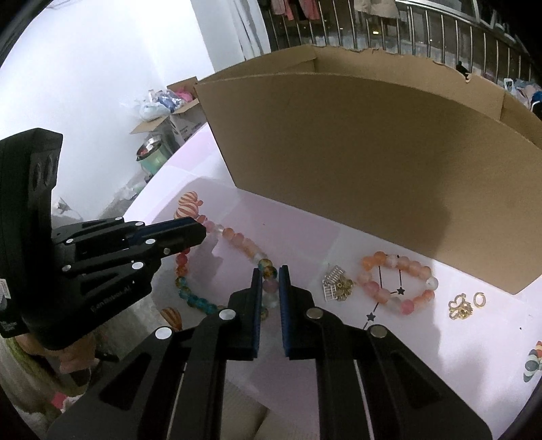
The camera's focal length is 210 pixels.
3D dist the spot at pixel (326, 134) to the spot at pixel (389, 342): 4.0 inches.
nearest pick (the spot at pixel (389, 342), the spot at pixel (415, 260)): The spot at pixel (389, 342).
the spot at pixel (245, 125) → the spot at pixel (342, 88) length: 3.0 inches.
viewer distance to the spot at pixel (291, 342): 2.7 inches.
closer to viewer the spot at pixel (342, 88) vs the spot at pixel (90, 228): The spot at pixel (342, 88).
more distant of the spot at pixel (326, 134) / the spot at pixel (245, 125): The spot at pixel (245, 125).
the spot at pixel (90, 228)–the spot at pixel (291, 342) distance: 6.5 inches.
